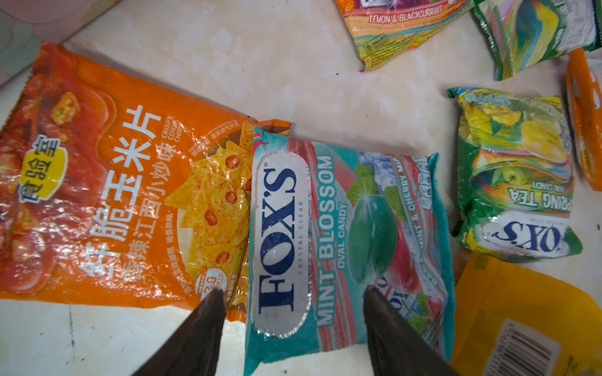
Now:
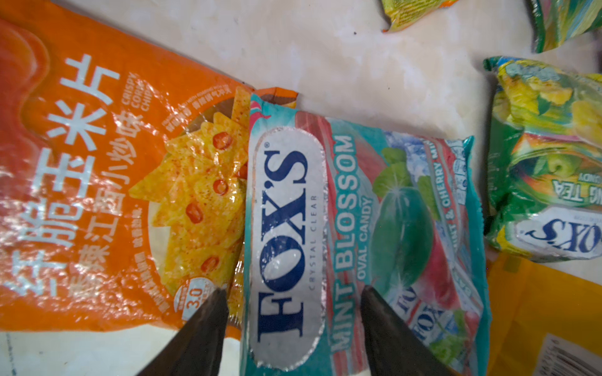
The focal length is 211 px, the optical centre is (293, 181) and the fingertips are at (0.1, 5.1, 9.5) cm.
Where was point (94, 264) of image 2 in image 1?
[139, 254]
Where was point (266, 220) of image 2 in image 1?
[265, 220]
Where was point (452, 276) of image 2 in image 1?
[417, 267]
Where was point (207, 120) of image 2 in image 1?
[221, 147]
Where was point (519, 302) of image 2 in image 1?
[485, 294]
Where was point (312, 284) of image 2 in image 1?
[300, 269]
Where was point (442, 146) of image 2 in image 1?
[408, 162]
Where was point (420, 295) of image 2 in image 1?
[390, 282]
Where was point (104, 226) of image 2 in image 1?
[146, 226]
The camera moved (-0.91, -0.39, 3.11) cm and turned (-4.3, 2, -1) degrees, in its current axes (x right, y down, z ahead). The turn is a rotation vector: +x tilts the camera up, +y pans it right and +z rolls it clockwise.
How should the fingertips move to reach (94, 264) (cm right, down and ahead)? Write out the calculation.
In image 1: (139, 254)
Lens distortion: small
Without the rotation = (139, 254) rotated by (4.3, -2, 1) degrees = (130, 236)
Parallax in x = 130 − 94 = 36 px
Pixels from centre = 130 − 293 = -163 px
Depth = (focal length × move right − pixels from centre × move ahead) / parallax = (211 × (-0.91) − (-163) × 3.11) / 36 = (-192.01 − (-506.93)) / 36 = 314.92 / 36 = 8.7 cm
Right of the camera ≈ -8.3 cm
Down from the camera ≈ 3.2 cm
Offset = (right, down, depth) − fingertips = (-8.3, 3.2, 8.7) − (0.1, 5.1, 9.5) = (-8.4, -1.9, -0.8) cm
If I closed now, would that point be between the fingertips? no
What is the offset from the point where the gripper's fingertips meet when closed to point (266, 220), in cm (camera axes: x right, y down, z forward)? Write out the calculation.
In image 1: (265, 220)
Lens distortion: small
Without the rotation = (265, 220) rotated by (4.3, -2, 1) degrees = (257, 203)
Parallax in y = 203 − 220 = -17 px
Pixels from centre = 203 − 181 = 22 px
Depth = (focal length × move down − pixels from centre × move ahead) / parallax = (211 × (-0.39) − 22 × 3.11) / (-17) = (-82.29 − 68.42) / (-17) = -150.71 / (-17) = 8.9 cm
Right of the camera = (x − centre x) × depth / focal length = (266 − 293) × 8.9 / 211 = -1.1 cm
Down from the camera = (y − centre y) × depth / focal length = (220 − 181) × 8.9 / 211 = 1.6 cm
Offset = (right, down, depth) − fingertips = (-1.1, 1.6, 8.9) − (0.1, 5.1, 9.5) = (-1.2, -3.5, -0.6) cm
If I closed now, would that point be between the fingertips? no
